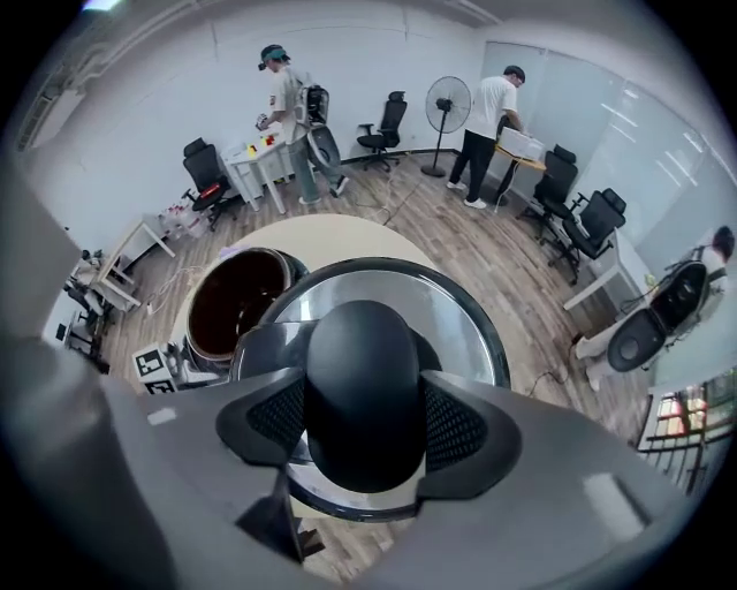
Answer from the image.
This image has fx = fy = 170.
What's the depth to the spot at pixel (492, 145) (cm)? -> Around 132.4 cm.
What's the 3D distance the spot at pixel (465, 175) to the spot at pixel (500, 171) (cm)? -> Around 73.9 cm.
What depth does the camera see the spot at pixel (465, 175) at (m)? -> Around 2.465 m.
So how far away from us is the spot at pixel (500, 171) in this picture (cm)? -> Around 232.8 cm.
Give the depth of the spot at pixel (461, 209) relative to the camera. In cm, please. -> Around 189.8 cm.
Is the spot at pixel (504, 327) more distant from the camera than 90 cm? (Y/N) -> Y.
